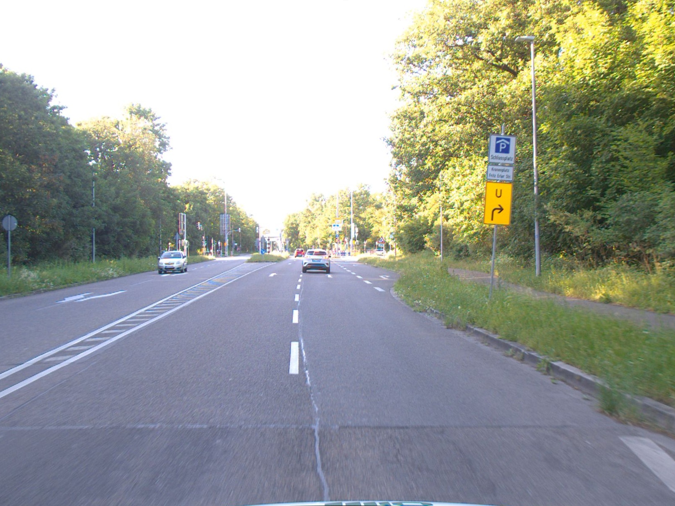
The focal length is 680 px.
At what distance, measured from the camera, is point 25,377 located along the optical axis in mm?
7913

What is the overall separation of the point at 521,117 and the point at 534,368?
23605mm

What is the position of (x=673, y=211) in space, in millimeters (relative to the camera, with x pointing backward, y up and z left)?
(-16403, 950, -8128)

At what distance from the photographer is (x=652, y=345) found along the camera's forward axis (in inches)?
299

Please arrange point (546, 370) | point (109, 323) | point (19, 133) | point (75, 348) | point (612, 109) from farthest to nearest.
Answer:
point (19, 133), point (612, 109), point (109, 323), point (75, 348), point (546, 370)

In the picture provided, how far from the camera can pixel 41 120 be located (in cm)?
4569

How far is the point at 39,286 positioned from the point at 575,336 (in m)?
25.0

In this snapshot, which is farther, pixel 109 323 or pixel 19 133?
pixel 19 133

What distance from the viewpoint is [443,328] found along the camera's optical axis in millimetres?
13763

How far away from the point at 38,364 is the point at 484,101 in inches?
1057

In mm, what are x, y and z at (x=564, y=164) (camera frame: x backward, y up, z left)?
(-22905, 2841, -7651)

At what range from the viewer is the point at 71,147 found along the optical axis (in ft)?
173

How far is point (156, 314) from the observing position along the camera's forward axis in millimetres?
15191

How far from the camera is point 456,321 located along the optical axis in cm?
1406

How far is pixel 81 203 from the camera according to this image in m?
53.2

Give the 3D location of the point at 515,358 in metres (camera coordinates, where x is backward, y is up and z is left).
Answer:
(-10.00, -1.48, -2.61)

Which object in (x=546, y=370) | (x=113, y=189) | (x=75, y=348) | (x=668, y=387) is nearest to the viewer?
(x=668, y=387)

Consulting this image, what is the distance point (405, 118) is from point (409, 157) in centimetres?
202

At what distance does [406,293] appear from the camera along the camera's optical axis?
2155 cm

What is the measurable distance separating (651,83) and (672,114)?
275cm

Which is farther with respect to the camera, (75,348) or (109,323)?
(109,323)

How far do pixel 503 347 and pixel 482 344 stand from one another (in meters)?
0.49

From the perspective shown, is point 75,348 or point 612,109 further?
point 612,109
